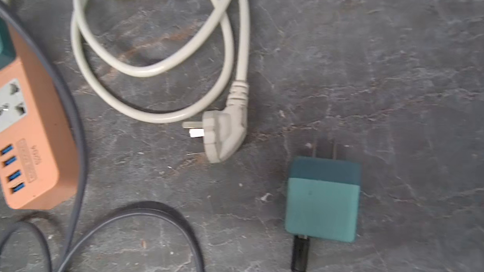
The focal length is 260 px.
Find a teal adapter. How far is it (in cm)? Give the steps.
Pixel: (323, 181)
Opposite edges: (287, 194), (358, 202)
Size in the image = √((358 − 287)² + (202 − 194)²) = 71 px
True size ≈ 4.1 cm
Depth = focal length × true size / size in the image = 260 × 4.1 / 71 = 15.0 cm
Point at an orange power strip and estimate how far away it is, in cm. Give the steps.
Pixel: (30, 137)
Opposite edges: (9, 64), (50, 208)
Size in the image = √((50 − 9)² + (208 − 64)²) = 150 px
True size ≈ 11.6 cm
Depth = focal length × true size / size in the image = 260 × 11.6 / 150 = 20.1 cm
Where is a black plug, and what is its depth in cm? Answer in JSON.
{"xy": [300, 258], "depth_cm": 17.6}
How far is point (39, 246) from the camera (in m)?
0.223
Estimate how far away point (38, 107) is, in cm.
20.6
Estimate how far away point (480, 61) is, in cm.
17.7
